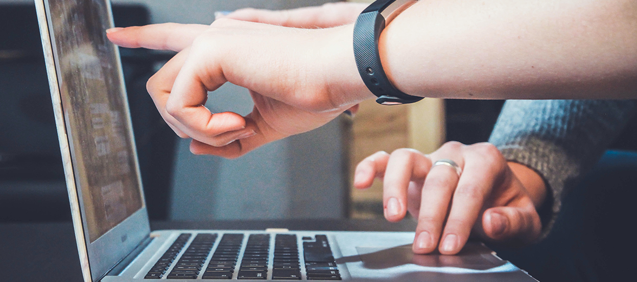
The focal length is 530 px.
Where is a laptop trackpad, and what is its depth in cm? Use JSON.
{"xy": [427, 260], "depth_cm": 27.0}
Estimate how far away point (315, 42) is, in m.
0.248
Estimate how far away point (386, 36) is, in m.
0.240
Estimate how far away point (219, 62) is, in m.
0.242
